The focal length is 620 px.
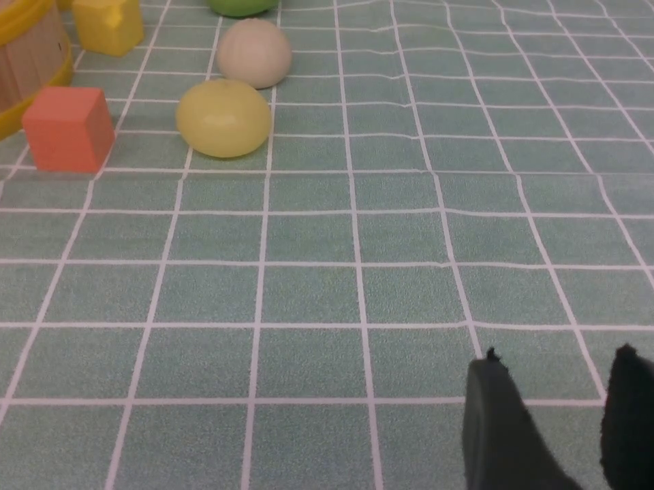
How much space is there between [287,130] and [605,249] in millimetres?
199

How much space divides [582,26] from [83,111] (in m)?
0.404

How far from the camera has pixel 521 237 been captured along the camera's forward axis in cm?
32.5

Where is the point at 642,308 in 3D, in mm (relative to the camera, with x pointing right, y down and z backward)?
(146, 30, -291)

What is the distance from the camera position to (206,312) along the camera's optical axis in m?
0.282

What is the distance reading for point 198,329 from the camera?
10.82 inches

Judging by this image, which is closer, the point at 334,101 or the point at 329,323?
the point at 329,323

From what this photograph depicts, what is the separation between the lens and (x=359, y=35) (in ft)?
1.645

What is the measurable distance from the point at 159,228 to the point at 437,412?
0.562 ft

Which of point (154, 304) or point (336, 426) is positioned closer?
point (336, 426)

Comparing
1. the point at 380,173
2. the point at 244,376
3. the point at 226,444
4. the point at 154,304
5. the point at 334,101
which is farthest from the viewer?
the point at 334,101

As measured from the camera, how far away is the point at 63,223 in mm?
325

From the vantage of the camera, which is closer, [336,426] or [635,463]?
[635,463]

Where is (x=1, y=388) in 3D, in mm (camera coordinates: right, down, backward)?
(-132, 58, -249)

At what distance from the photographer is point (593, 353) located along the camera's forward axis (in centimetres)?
27.0

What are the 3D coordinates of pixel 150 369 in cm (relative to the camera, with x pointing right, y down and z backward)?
(-7.4, 5.2, -25.8)

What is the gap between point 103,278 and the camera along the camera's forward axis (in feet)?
0.973

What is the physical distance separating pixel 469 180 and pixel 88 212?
21.5 centimetres

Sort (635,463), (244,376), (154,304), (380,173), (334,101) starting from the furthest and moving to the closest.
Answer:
(334,101) → (380,173) → (154,304) → (244,376) → (635,463)

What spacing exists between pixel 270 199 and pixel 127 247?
3.20 inches

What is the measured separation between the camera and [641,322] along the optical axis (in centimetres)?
28.4

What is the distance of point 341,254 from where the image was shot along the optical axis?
313 mm

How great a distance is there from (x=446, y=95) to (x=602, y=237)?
0.159 metres
